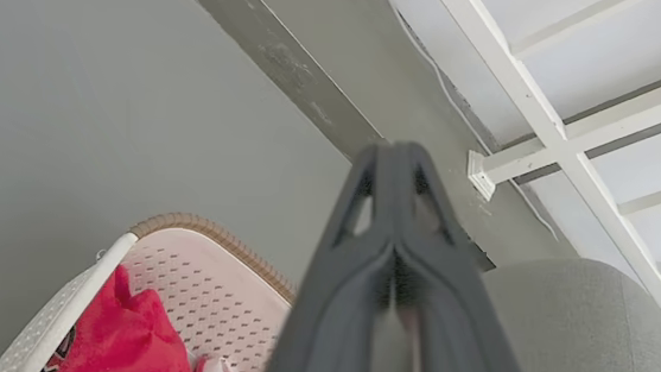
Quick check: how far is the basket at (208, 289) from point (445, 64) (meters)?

About 0.760 m.

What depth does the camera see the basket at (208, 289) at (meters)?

Around 0.508 m.

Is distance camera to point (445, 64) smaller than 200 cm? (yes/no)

yes

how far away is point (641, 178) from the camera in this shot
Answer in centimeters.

Roughly 116.9 cm.

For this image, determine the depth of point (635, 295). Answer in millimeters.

About 668 mm.

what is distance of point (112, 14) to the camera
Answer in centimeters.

Around 62.5 cm.

